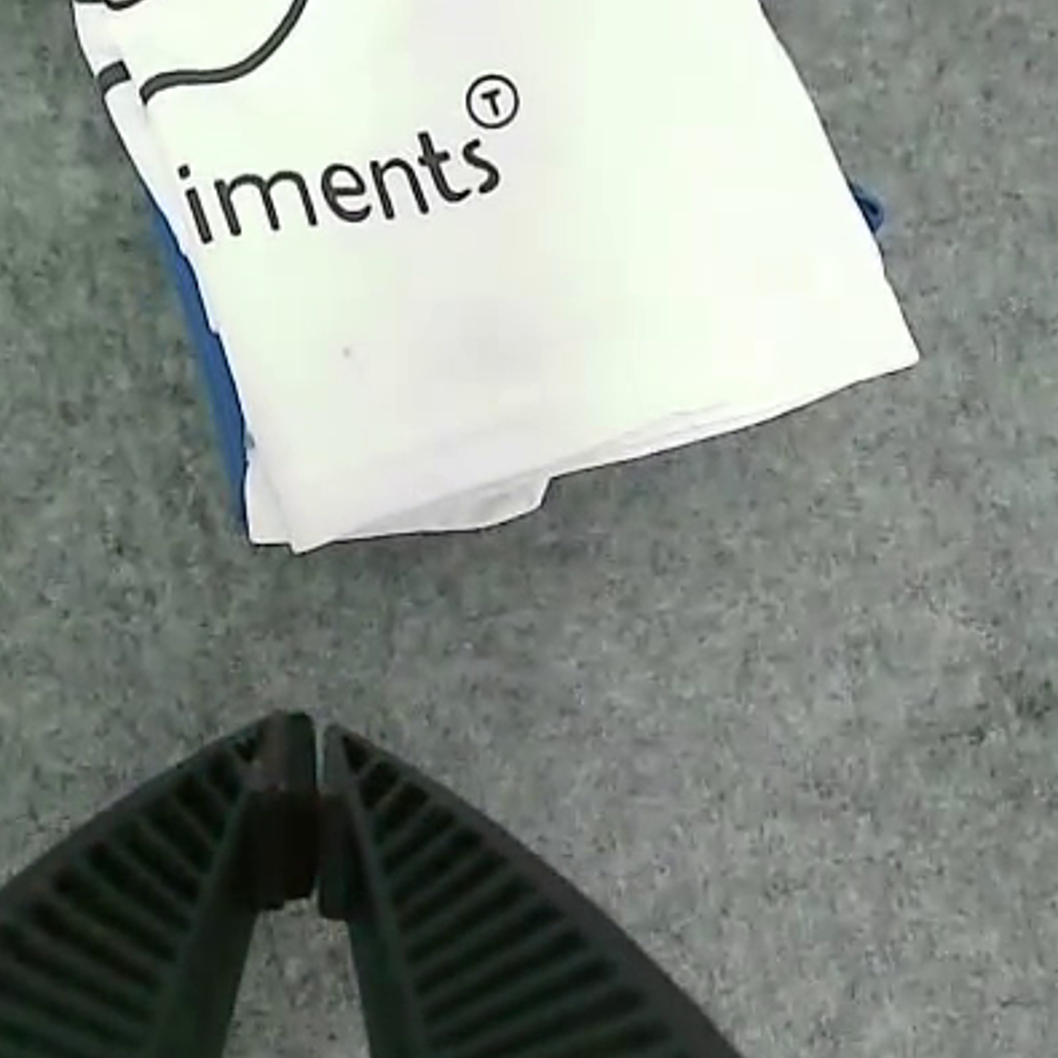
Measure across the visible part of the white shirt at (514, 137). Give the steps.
True size ≈ 14.3 cm
Opposite edges: (167, 252), (783, 48)
Size in pixels = √((783 − 167)² + (252 − 48)²) = 649 px
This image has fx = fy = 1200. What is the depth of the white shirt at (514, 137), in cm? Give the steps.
Distance = focal length × true size / size in pixels = 1200 × 14.3 / 649 = 26.4 cm
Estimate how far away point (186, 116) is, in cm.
25.0
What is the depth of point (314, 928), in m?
0.276
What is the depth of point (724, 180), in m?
0.268
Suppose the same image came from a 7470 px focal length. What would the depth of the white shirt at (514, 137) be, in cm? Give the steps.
Distance = focal length × true size / size in pixels = 7470 × 14.3 / 649 = 164.6 cm
